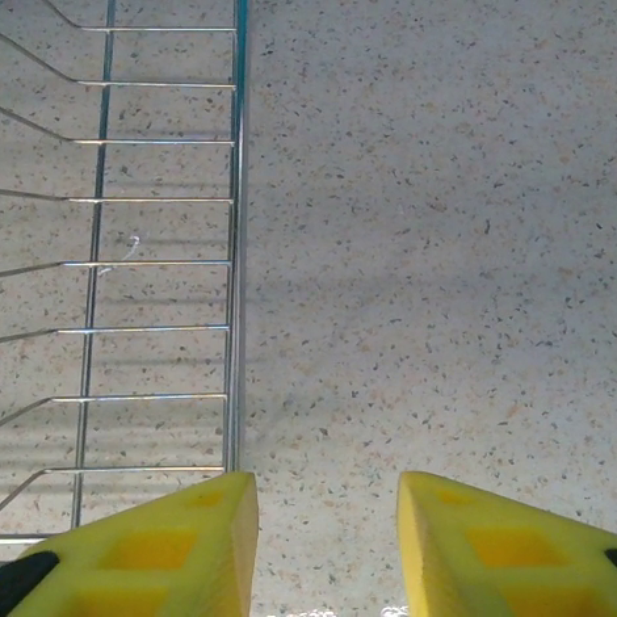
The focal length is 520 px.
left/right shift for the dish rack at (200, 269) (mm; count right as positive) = -62
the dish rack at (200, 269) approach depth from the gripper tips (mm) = 173
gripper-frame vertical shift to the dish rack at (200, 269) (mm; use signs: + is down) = 26
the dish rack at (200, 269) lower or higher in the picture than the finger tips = higher
